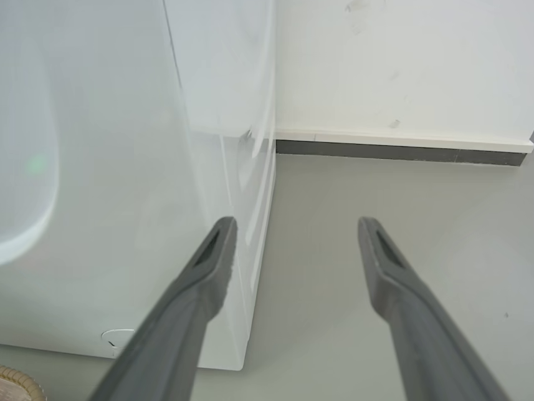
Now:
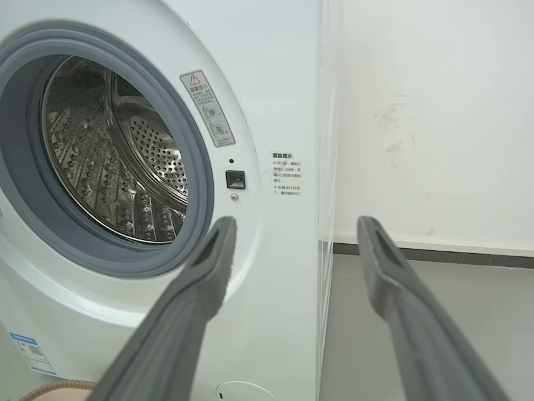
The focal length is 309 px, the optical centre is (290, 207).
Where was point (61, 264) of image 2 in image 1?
out of view
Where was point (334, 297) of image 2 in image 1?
[277, 204]
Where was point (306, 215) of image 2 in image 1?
[141, 28]
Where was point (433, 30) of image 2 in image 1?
out of view
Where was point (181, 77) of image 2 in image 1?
out of view
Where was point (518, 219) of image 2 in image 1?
[497, 106]
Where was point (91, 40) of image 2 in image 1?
out of view
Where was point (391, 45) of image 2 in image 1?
out of view
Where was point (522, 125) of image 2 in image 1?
out of view
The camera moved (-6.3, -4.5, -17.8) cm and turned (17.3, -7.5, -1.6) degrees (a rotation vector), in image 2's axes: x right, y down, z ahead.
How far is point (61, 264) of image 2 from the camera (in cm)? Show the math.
Match in image 1: out of view, so can't triangulate
Estimated depth ≈ 49.0 cm
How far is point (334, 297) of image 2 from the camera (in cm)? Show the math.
Match in image 1: (277, 204)
Lens distortion: small
Corrected for the turn = (277, 204) rotated by (-17.3, 7.5, 1.6) degrees = (317, 300)
Disparity in x = 317 - 334 = -17 px
Pixels from centre = 317 - 290 = 27 px
Depth = (focal length * move right - pixels from centre * move ahead) / disparity = (309 * (-6.3) - 27 * (-17.8)) / (-17) = (-1946.7 - (-480.6)) / (-17) = -1466.1 / (-17) = 86.2 cm
